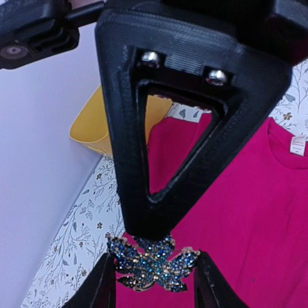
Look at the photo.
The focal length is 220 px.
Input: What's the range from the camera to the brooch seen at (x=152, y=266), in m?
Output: 0.089 metres
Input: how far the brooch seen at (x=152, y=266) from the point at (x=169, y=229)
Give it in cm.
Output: 2.3 centimetres
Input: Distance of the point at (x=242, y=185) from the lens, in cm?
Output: 33.6 centimetres
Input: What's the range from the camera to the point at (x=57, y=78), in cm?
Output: 51.2 centimetres
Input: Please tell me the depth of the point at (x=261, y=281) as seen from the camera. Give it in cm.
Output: 24.0 centimetres
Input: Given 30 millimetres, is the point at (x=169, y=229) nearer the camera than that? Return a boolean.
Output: False
